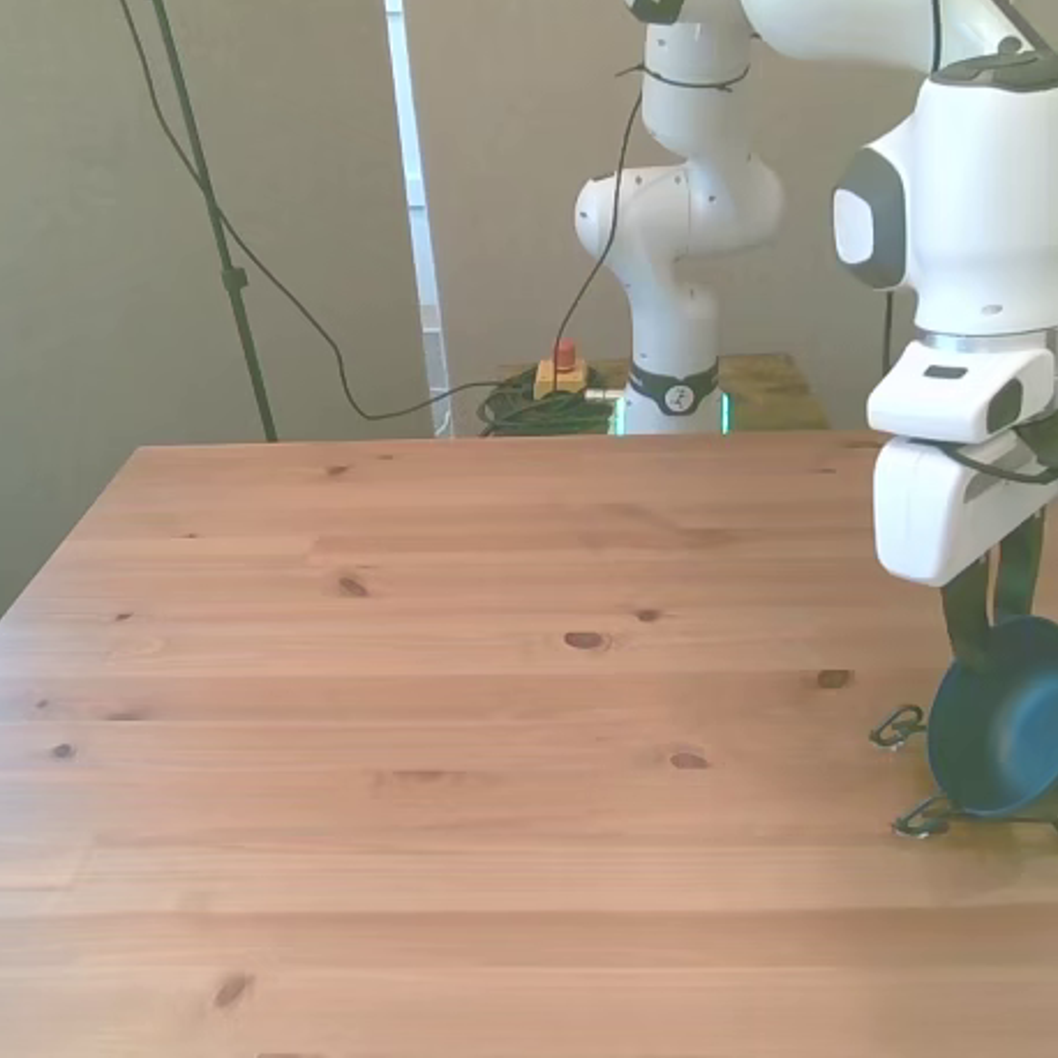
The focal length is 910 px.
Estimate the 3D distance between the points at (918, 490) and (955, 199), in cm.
14.7
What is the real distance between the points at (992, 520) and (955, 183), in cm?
18.3
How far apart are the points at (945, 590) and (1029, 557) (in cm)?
7.0
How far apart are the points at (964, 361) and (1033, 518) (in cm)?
14.0
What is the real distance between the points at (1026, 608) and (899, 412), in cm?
19.9
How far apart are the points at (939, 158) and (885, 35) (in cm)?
23.8
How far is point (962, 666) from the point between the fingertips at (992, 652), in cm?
3.3
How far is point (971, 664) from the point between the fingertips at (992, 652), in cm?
3.5
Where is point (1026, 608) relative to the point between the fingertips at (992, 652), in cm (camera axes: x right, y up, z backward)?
2.1, 2.9, 0.3
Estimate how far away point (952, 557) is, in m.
0.486
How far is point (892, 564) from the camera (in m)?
0.497
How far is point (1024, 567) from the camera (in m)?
0.573
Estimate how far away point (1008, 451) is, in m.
0.510
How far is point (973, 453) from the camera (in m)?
0.462
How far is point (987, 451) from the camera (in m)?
0.469
